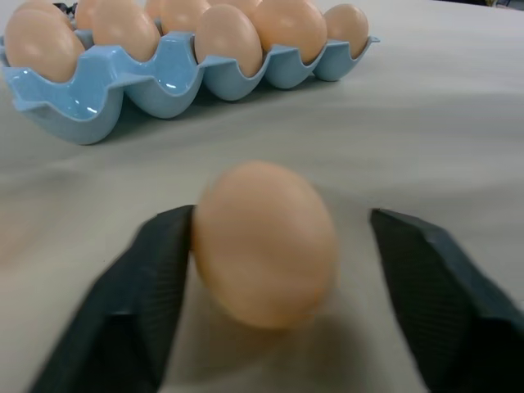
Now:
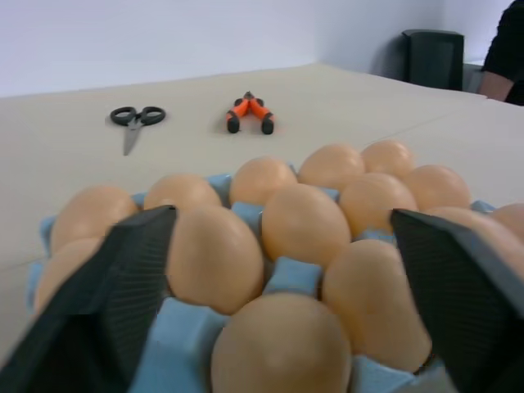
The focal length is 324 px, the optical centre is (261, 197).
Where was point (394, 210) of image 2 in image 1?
on the gripper
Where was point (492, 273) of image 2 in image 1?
on the gripper
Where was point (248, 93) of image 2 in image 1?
out of view
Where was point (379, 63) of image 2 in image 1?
out of view
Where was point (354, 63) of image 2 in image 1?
out of view
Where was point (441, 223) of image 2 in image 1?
on the gripper
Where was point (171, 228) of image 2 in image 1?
on the gripper
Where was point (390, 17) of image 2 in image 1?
out of view
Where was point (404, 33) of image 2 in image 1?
out of view
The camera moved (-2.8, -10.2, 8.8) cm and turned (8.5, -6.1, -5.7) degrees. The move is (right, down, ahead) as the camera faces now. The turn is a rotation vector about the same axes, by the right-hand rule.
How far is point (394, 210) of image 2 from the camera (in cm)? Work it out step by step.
Same point in image 1: it moves with the camera, so can't triangulate
Estimated depth ≈ 10.2 cm
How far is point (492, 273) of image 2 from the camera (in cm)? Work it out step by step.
Same point in image 1: it moves with the camera, so can't triangulate
Estimated depth ≈ 6.2 cm
